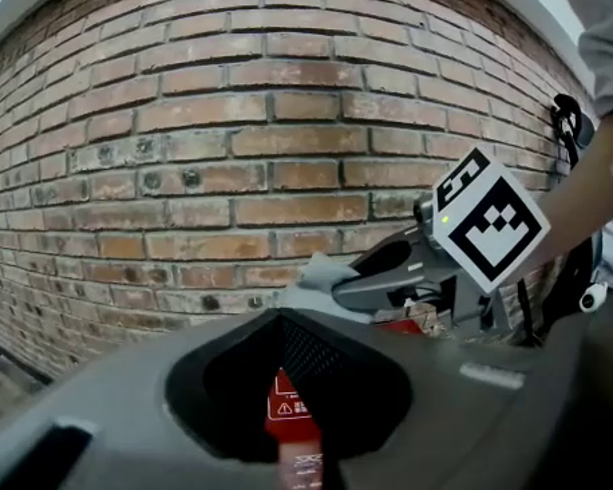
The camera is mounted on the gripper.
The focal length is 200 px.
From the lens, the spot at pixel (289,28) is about 23.4 centimetres away.
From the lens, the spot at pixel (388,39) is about 26.7 centimetres away.
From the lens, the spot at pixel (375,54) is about 27.4 centimetres away.
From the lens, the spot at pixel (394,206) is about 36.9 centimetres away.
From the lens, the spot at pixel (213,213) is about 31.3 centimetres away.
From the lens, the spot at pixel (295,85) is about 27.1 centimetres away.
